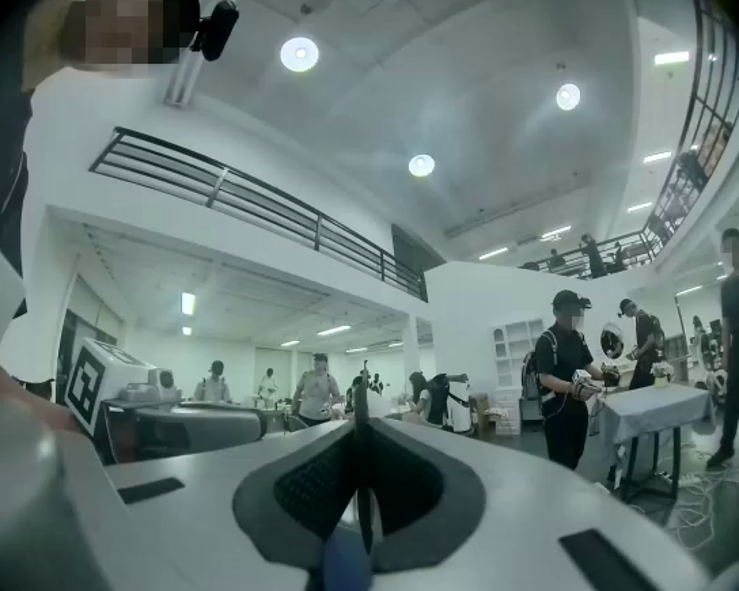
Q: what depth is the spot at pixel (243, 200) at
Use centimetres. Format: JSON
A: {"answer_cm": 257.4}
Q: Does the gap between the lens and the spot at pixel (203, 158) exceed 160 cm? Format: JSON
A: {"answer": true}
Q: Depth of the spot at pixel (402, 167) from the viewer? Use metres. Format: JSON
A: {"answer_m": 5.232}
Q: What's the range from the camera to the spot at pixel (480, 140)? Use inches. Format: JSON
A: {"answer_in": 181.2}
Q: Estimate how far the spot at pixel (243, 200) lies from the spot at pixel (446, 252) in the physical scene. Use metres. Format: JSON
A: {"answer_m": 7.557}
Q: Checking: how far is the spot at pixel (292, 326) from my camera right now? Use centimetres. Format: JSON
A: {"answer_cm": 527.4}
